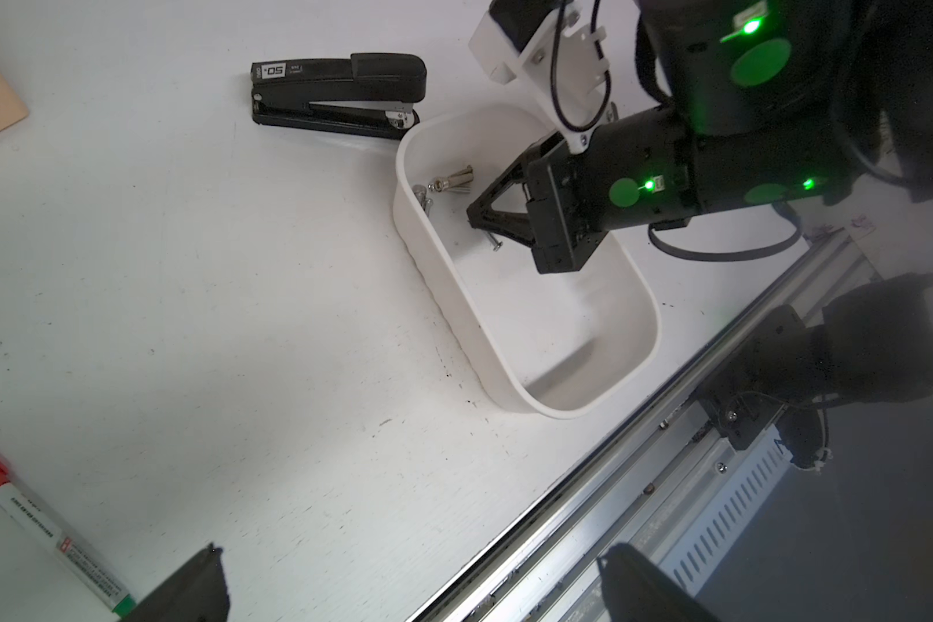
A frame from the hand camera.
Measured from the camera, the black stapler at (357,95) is 33.9 centimeters away.
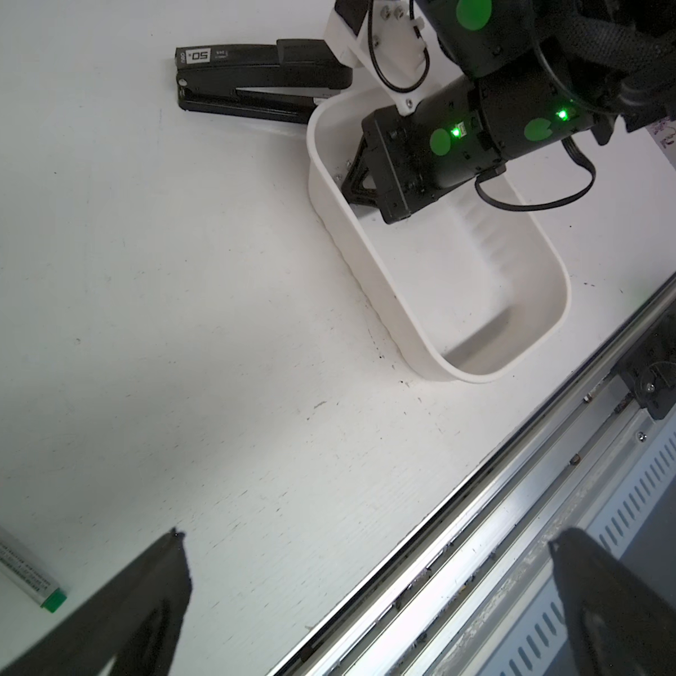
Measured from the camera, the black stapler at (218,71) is 31.1 centimeters away.
